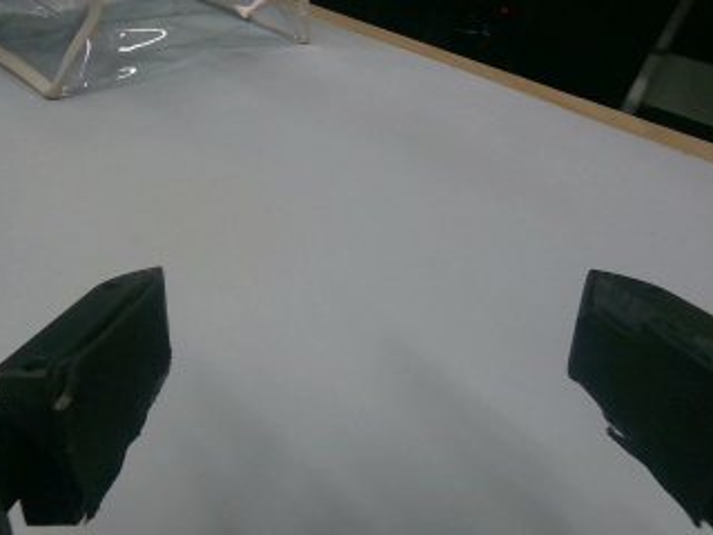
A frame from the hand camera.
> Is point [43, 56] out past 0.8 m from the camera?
No
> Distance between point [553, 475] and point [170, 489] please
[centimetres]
approx 12.3 cm
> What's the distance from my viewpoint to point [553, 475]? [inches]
That's 6.4 in.
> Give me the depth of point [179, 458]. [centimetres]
14.9 cm or so.
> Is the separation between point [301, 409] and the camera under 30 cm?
Yes
